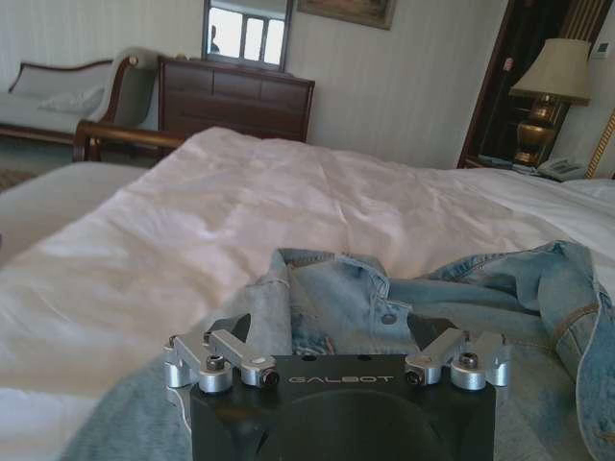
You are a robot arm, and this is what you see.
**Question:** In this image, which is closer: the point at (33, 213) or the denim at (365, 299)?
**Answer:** the denim at (365, 299)

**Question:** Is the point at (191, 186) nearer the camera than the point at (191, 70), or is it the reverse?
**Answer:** the point at (191, 186)

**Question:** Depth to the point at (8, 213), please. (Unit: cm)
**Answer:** 95.6 centimetres

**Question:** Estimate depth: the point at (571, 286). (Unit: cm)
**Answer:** 44.7 centimetres

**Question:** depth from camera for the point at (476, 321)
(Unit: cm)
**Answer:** 49.3 centimetres

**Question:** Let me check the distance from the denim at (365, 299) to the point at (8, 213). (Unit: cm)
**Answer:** 99.0 centimetres

